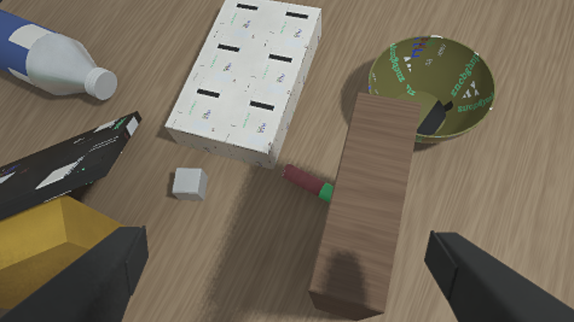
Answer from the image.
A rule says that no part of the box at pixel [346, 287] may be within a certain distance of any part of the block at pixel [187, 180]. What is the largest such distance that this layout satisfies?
About 0.12 meters
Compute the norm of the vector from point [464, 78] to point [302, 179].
About 0.17 meters
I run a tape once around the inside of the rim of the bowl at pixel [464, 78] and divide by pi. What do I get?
About 0.10 meters
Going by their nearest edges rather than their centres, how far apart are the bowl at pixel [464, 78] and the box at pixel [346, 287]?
About 0.04 meters
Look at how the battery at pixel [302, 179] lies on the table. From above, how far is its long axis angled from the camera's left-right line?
About 31 deg
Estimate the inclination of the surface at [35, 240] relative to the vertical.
About 90 deg
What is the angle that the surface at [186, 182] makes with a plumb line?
About 90 deg
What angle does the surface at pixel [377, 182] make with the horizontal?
About 0 deg
